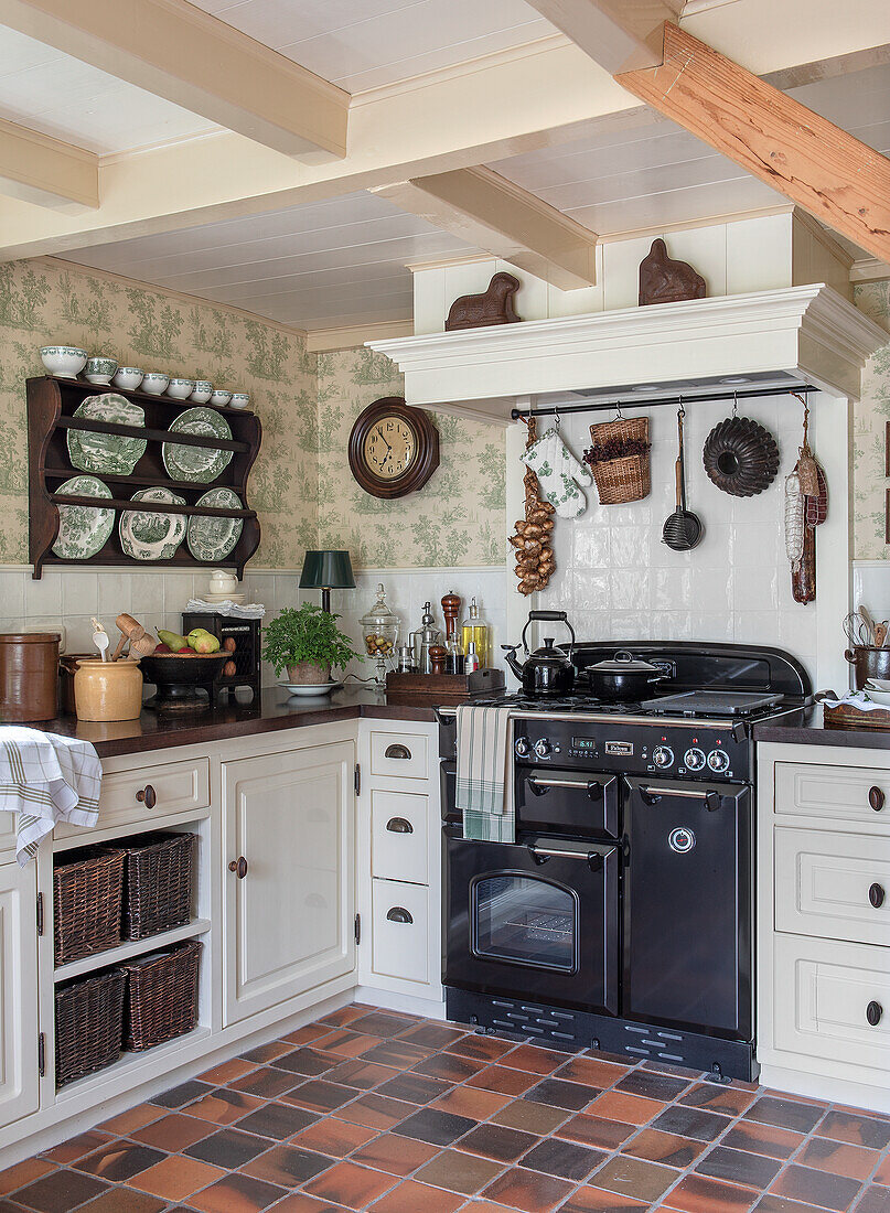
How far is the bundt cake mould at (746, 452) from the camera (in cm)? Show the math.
Opposite edges: (741, 417), (741, 497)
Physical size ≈ 25.8 cm
Size in the image = 497 − 417 = 80 px
Focal length ≈ 1130 px
Depth = focal length × physical size ÷ size in the image = 1130 × 25.8 ÷ 80 = 364.4 cm
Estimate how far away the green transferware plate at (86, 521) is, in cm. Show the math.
Opposite edges: (83, 475), (83, 560)
Physical size ≈ 27.2 cm
Size in the image = 560 − 475 = 85 px
Depth = focal length × physical size ÷ size in the image = 1130 × 27.2 ÷ 85 = 361.6 cm
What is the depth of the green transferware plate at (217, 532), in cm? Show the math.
Opposite edges: (216, 487), (216, 561)
Physical size ≈ 27.3 cm
Size in the image = 561 − 487 = 74 px
Depth = focal length × physical size ÷ size in the image = 1130 × 27.3 ÷ 74 = 416.9 cm
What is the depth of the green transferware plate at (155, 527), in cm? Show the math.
Opposite edges: (152, 487), (152, 560)
Physical size ≈ 25.3 cm
Size in the image = 560 − 487 = 73 px
Depth = focal length × physical size ÷ size in the image = 1130 × 25.3 ÷ 73 = 391.6 cm
